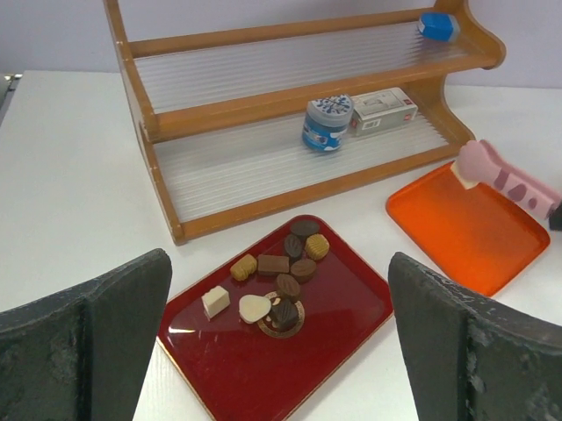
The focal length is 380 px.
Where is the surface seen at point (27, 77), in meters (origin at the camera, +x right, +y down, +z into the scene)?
(-0.403, -0.212, 0.611)

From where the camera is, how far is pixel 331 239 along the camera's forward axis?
487 mm

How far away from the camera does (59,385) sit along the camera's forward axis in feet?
0.263

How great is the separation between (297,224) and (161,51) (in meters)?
0.260

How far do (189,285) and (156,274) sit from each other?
0.314 m

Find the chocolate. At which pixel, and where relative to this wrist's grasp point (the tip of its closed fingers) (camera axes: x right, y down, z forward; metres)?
(276, 268), offset (-0.004, 0.050, 0.294)

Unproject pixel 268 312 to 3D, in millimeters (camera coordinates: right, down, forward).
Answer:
(-14, 114, 422)

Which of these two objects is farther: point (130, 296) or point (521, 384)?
point (130, 296)

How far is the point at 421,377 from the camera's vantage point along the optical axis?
0.108 m

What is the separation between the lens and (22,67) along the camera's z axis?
0.618 m

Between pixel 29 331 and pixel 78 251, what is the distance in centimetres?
42.0

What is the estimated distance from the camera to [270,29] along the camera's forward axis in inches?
19.27

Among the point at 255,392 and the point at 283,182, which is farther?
the point at 283,182

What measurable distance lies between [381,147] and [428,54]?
0.501 feet

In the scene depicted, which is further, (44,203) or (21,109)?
(21,109)

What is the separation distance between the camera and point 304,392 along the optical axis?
0.381 metres

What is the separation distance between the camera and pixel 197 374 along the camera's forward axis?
1.252 ft

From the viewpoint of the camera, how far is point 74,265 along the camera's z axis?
1.432 ft
